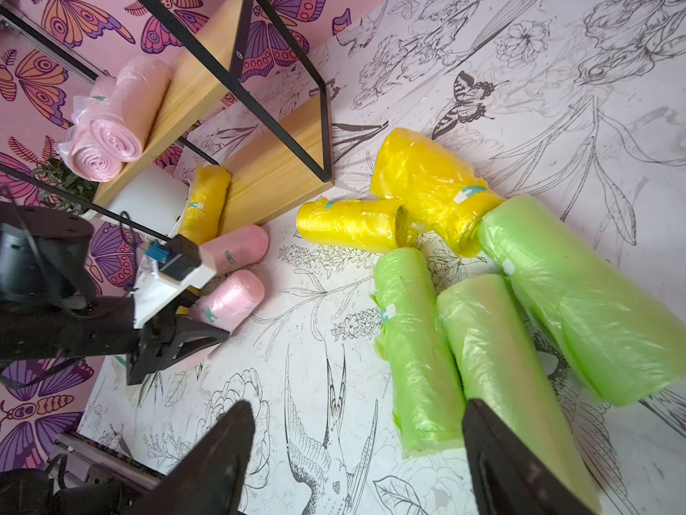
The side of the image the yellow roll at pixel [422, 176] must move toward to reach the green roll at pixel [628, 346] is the right.
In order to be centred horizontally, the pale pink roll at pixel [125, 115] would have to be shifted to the right.
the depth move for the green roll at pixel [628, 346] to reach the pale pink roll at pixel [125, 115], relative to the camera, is farther
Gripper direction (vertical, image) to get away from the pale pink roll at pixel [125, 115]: down.
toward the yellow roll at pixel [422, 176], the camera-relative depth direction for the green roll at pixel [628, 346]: farther
